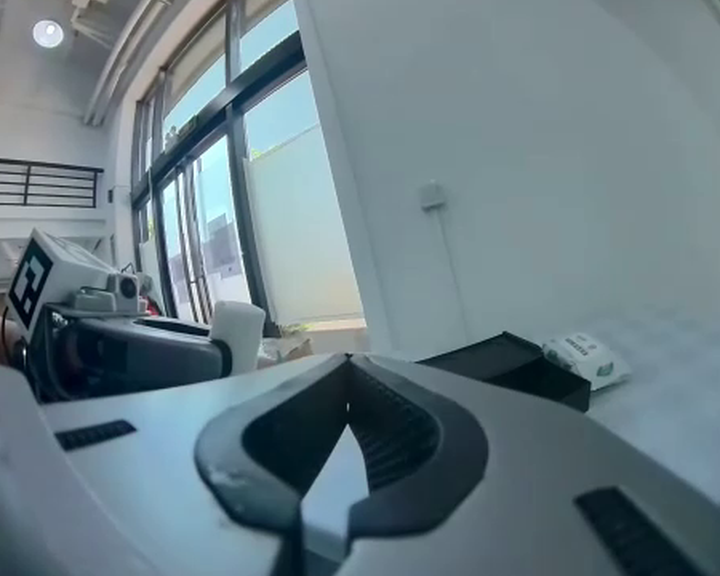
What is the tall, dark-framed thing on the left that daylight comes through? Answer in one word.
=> Window
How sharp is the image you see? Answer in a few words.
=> Somewhat soft and hazy
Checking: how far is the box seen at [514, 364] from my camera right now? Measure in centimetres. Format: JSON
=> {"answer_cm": 42.2}
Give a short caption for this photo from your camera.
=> Gripper view of a bright white room
